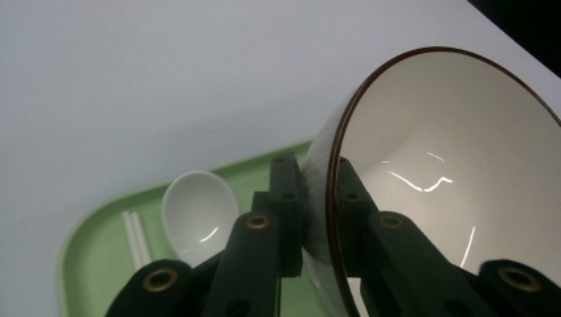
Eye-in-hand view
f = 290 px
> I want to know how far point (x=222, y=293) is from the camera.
approx. 49 mm
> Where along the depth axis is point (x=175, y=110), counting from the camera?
approx. 221 mm
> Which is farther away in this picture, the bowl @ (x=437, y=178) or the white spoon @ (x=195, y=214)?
the white spoon
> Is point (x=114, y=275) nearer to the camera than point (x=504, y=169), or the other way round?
point (x=504, y=169)
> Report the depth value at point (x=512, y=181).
approx. 122 mm
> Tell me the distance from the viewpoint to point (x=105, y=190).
approx. 178 mm
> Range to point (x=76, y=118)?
approx. 198 mm
